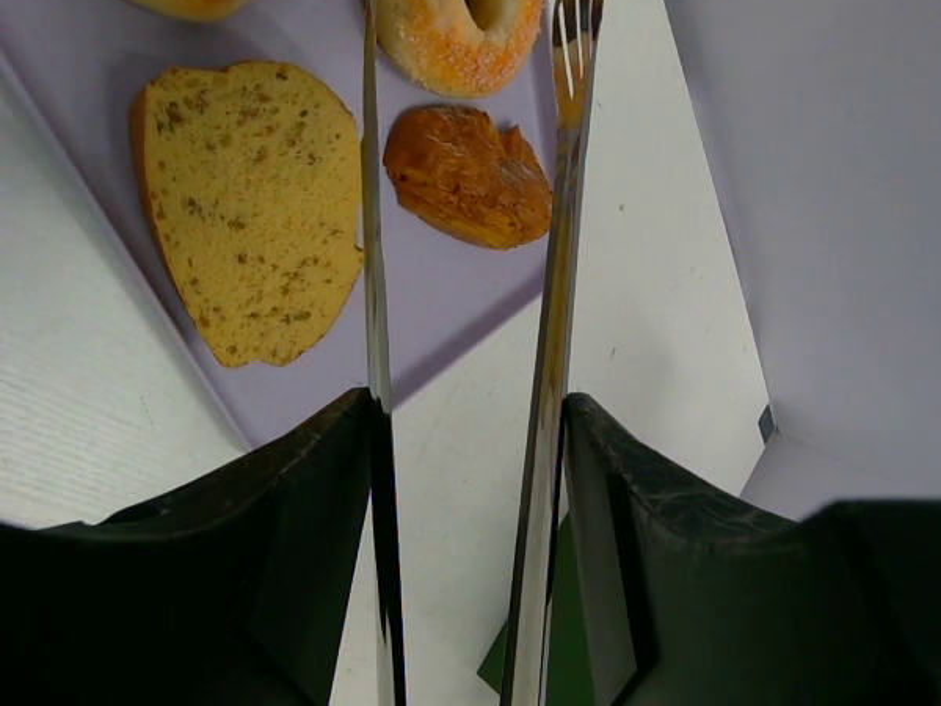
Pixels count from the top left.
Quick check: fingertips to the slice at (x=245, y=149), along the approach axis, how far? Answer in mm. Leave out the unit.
95
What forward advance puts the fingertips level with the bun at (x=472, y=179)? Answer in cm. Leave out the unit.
15.1
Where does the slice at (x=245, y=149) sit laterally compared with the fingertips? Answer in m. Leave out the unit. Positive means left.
+0.077
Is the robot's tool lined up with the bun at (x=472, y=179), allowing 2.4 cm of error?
no
